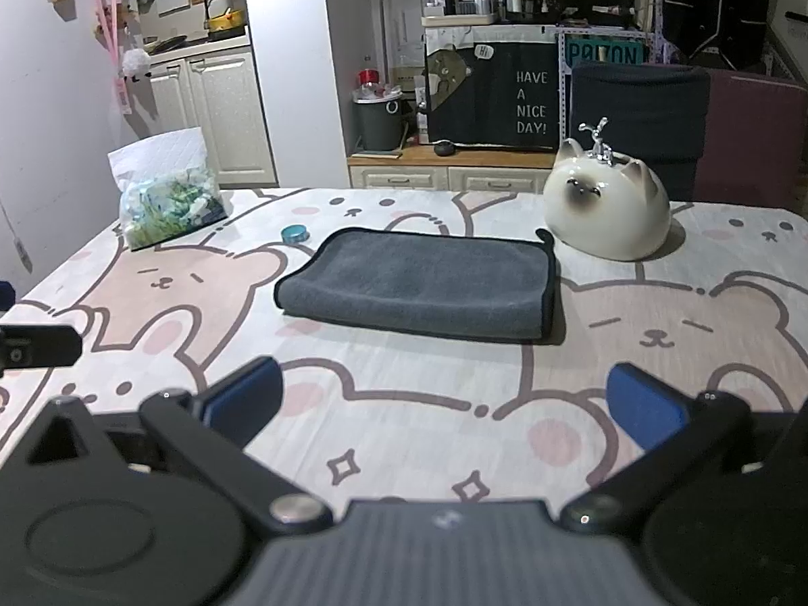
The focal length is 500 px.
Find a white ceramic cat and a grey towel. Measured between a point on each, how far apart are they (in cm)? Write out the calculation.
White ceramic cat: pixel (606, 206), depth ≈ 56.9 cm
Grey towel: pixel (407, 282), depth ≈ 56.4 cm
Offset in the image plane ≈ 24.8 cm
Depth offset = 56.9 - 56.4 = 0.5 cm
Distance = √(offset in the image plane² + depth offset²) = √(24.8² + 0.5²) = 24.8 cm
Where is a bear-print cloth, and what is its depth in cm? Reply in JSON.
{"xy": [744, 307], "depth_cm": 49.1}
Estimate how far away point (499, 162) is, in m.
2.284
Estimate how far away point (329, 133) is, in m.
2.374
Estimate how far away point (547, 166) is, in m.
2.215
